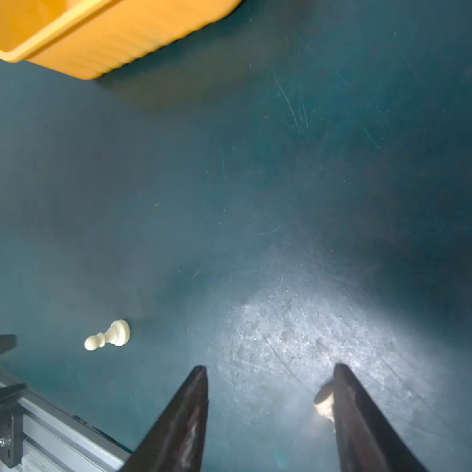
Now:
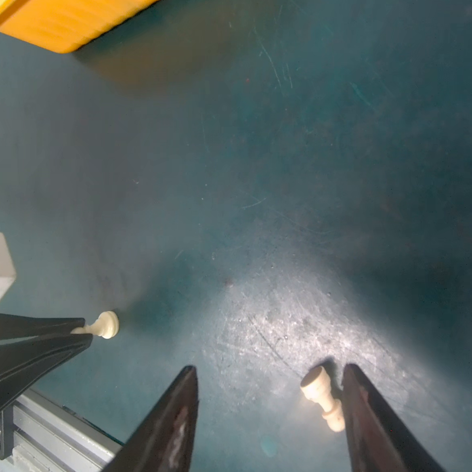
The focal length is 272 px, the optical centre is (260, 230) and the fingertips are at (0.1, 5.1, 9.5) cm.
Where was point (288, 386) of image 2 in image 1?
[301, 402]
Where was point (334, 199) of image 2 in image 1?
[346, 231]
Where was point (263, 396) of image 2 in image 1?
[276, 411]
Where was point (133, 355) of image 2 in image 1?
[148, 367]
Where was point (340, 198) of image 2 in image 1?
[352, 231]
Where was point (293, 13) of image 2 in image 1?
[310, 60]
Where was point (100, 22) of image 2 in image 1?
[125, 55]
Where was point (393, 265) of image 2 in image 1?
[400, 294]
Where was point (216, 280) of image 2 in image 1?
[232, 300]
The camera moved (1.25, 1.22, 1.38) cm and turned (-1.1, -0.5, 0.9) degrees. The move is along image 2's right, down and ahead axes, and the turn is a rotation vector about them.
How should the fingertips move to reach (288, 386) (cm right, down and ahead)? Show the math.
Same point in image 1: (301, 402)
Lens distortion: small
Without the rotation = (301, 402) rotated by (1.1, 0.5, -0.9) degrees = (306, 394)
Disparity in x = 306 - 288 = 18 px
Pixels from centre = 306 - 260 = 46 px
Depth = (focal length · move right - pixels from centre · move ahead) / disparity = (272 · 1.25 - 46 · 1.38) / 18 = (340 - 63.48) / 18 = 276.52 / 18 = 15.4 cm
Right of the camera ≈ 1.6 cm
Down from the camera ≈ 8.3 cm
From the fingertips = (right, down, depth) - fingertips = (1.6, 8.3, 15.4) - (0.1, 5.1, 9.5) = (1.5, 3.2, 5.9) cm
Between the fingers? no
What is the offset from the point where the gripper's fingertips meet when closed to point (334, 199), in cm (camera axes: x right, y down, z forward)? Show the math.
Same point in image 1: (346, 231)
Lens distortion: small, but non-square pixels can throw off triangulation
Estimated depth ≈ 14.8 cm
Right of the camera ≈ 4.0 cm
Down from the camera ≈ -1.5 cm
From the fingertips = (right, down, depth) - fingertips = (4.0, -1.5, 14.8) - (0.1, 5.1, 9.5) = (3.9, -6.6, 5.3) cm
Between the fingers? no
